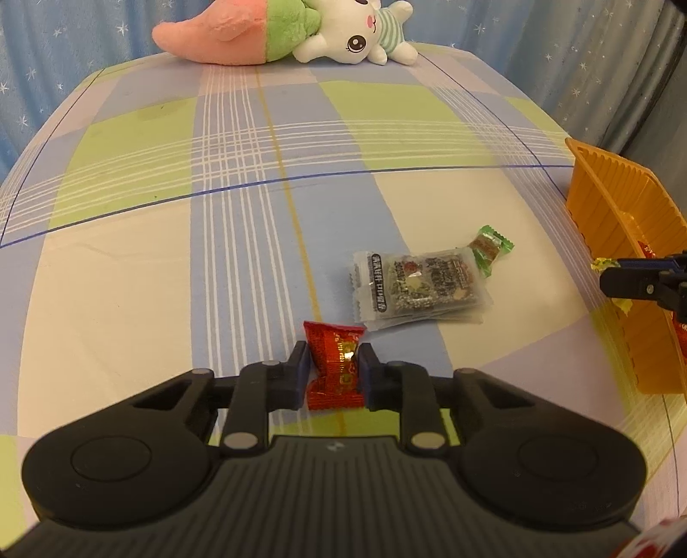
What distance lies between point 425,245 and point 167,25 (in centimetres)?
48.7

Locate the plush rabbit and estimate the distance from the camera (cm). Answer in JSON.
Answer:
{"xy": [360, 34], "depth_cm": 34.3}

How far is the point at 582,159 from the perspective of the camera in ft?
0.710

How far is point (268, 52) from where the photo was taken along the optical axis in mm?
335

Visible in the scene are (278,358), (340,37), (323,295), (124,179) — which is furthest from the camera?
(340,37)

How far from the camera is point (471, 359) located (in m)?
0.179

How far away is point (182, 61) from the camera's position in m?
0.386

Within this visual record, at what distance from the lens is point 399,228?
229 millimetres

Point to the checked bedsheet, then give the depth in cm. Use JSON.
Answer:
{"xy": [128, 266], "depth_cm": 19.0}

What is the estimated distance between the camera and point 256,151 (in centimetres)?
26.1

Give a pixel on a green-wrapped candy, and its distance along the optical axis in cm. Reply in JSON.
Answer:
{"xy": [490, 249], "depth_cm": 21.0}

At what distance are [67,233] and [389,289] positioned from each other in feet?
0.855

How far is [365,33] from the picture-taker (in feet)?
1.136

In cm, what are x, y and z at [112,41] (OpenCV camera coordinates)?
(-43.9, -45.6, 38.8)

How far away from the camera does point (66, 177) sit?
233mm

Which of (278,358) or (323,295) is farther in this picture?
(323,295)

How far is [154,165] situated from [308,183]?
144 millimetres

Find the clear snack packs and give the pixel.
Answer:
(418, 289)

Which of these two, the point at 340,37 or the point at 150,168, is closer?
the point at 150,168

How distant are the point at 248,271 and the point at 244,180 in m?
0.086

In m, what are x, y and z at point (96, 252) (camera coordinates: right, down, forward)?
(-0.180, -0.015, 0.193)

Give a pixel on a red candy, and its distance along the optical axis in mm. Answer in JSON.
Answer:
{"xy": [336, 368], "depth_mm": 143}
